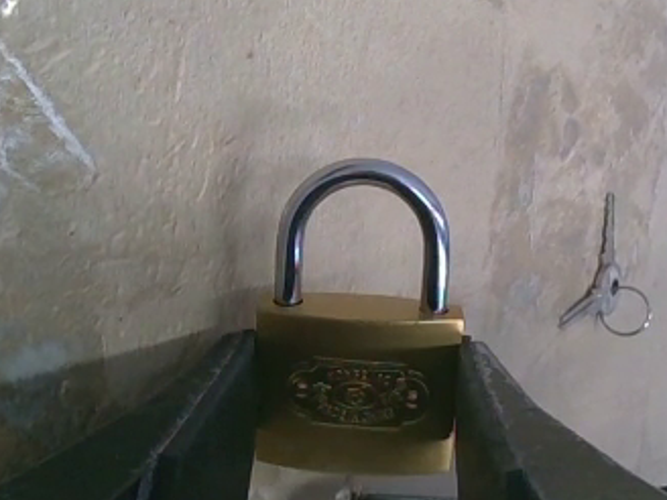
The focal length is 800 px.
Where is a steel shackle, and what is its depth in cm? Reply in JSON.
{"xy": [350, 173], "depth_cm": 13.8}
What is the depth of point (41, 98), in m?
0.112
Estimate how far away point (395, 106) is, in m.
0.180
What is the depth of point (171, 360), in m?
0.139
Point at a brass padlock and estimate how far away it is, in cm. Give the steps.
Location: (354, 366)
Edge pixels: (359, 159), (359, 472)
Span in the image = 472 - 159 = 313 px
Actual span: about 5.7 cm
Distance = focal length * actual span / span in the image = 800 * 5.7 / 313 = 14.6 cm
